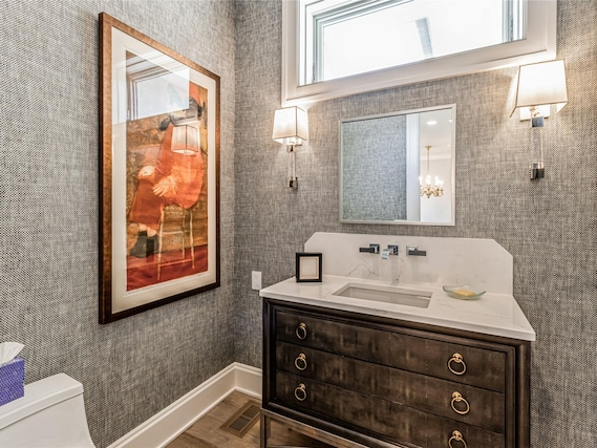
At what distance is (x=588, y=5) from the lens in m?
1.46

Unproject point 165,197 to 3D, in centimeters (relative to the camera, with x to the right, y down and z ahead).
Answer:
(-72, -14, 172)

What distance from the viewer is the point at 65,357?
132cm

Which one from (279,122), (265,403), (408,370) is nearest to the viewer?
(408,370)

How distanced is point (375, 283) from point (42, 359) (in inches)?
61.0

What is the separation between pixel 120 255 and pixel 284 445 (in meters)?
1.32

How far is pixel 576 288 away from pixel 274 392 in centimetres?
149

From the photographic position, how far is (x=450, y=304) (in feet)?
4.72

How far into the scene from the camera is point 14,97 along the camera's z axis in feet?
3.77

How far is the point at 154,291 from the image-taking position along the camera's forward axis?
1682mm

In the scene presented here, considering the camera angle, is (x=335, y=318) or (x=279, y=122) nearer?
(x=335, y=318)

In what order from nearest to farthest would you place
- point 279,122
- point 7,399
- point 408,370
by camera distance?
point 7,399, point 408,370, point 279,122

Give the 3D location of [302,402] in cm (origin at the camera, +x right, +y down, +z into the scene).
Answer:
(2, 87, 158)

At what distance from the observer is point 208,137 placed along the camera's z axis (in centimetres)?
202

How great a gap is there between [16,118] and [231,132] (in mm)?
1270

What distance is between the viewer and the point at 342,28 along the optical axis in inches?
82.6

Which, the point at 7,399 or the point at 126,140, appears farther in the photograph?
the point at 126,140

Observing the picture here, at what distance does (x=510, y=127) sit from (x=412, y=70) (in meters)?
0.57

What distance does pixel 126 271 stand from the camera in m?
1.53

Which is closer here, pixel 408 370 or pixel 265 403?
pixel 408 370

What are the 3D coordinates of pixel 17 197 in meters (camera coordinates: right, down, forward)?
(-1.03, -0.10, 1.16)

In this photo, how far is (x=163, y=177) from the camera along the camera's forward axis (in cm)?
170

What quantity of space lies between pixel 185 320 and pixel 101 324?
1.72ft
